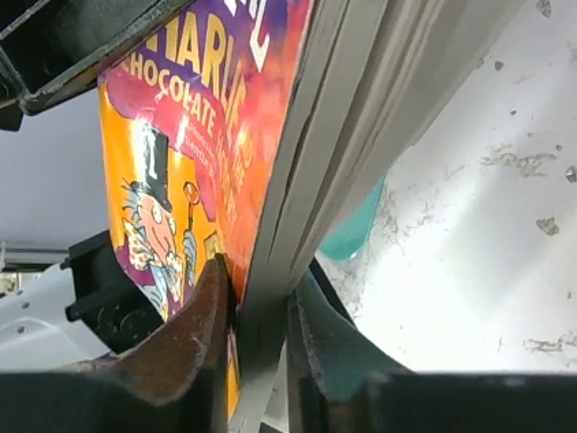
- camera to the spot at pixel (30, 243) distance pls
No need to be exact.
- approximately 28 in
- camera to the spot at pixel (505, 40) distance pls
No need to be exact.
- approximately 11 in
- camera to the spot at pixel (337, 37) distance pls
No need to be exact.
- approximately 3 in
